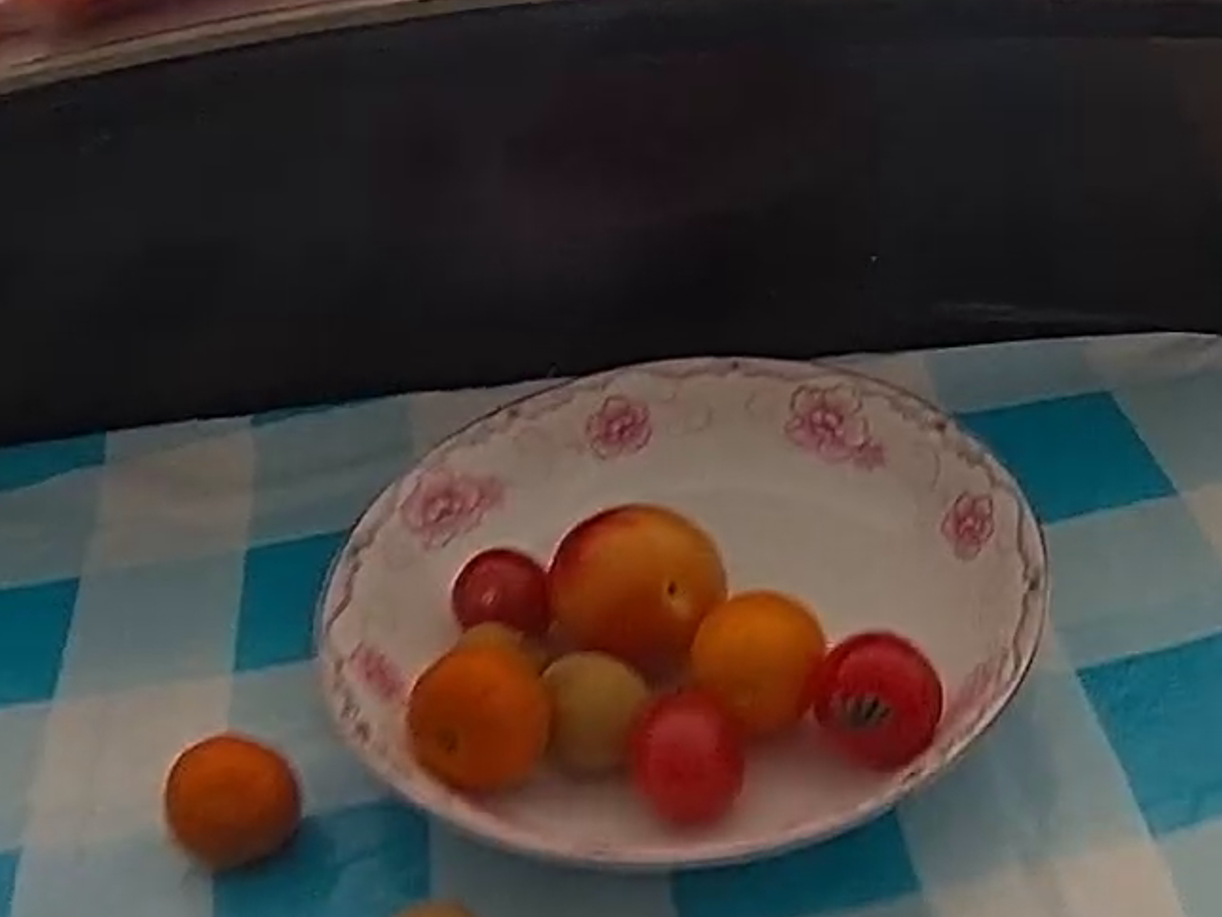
Judging by the image, how wide do you think the orange @ [232, 798] is, in centimetres? -> 3.3cm
Jaw opening for the red tomato @ [875, 693], in centimetres? -> 3.0cm
8cm wide hole, the tangerine @ [475, 711] pass or not -> yes
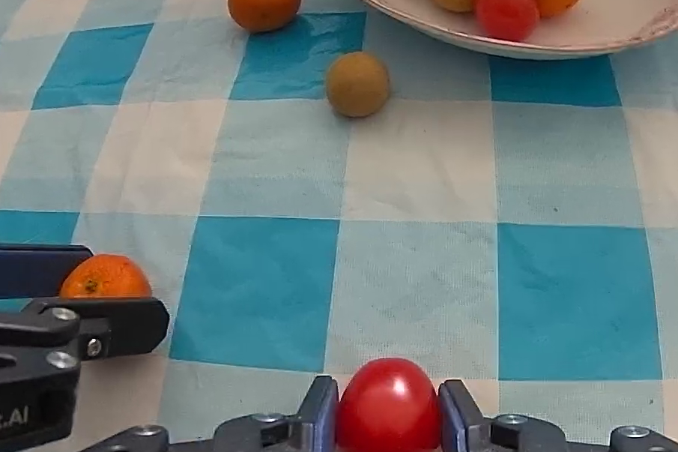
Judging by the image, how wide do you think the small greenish-brown fruit @ [356, 78] is, in centimetres? -> 2.4cm
